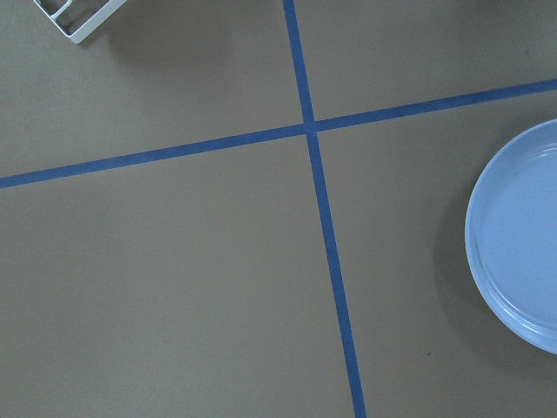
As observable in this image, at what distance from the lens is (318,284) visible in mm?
362

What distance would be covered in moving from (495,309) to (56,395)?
15.64 inches

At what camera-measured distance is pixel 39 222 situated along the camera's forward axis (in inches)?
14.80

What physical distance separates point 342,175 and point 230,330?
17.3cm

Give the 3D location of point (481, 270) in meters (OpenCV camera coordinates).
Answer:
(0.173, 0.051, 0.343)

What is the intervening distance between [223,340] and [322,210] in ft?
0.483

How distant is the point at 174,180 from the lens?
37.2 centimetres

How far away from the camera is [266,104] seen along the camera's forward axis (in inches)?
14.56

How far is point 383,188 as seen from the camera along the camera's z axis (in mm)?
363

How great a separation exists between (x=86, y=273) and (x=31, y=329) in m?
0.074

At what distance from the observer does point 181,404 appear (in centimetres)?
36.4

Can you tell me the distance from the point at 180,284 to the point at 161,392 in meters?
0.099

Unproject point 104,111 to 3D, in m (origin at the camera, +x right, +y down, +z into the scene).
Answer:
(-0.163, -0.092, 0.377)

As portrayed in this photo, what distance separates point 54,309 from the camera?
373 mm

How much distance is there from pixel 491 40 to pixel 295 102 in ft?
0.605

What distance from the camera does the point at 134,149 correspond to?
37.4 centimetres

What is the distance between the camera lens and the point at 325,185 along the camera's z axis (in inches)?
14.37

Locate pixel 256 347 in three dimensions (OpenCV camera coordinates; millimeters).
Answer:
(-20, 123, 363)
